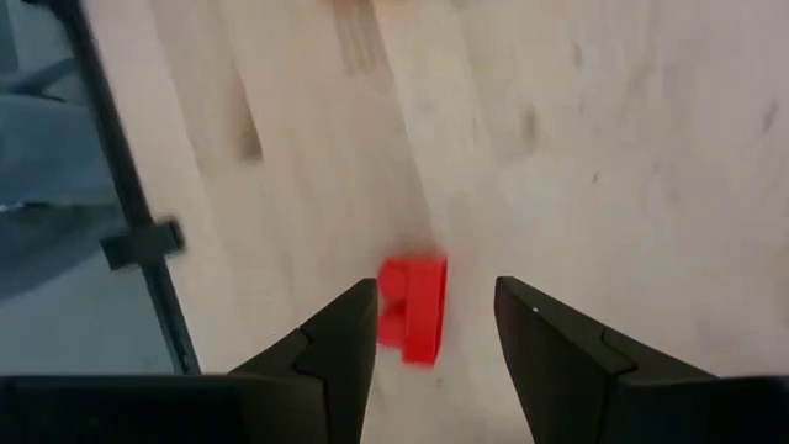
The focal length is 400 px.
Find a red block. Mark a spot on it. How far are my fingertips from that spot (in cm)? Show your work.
Where the fingertips would meet: pixel (435, 292), depth ≈ 10.9 cm
Red block: pixel (412, 308), depth ≈ 21.6 cm
Forward = object depth − fingertip depth = 21.6 − 10.9 = 10.7 cm
Right of the fingertips ≈ -0.2 cm
Down from the fingertips ≈ 2.7 cm
Straight-line distance = √(forward² + right² + down²) = √(10.7² + (-0.2)² + 2.7²) = 11.0 cm
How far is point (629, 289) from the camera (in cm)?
23.3
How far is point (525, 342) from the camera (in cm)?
8.4
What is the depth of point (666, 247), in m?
0.227
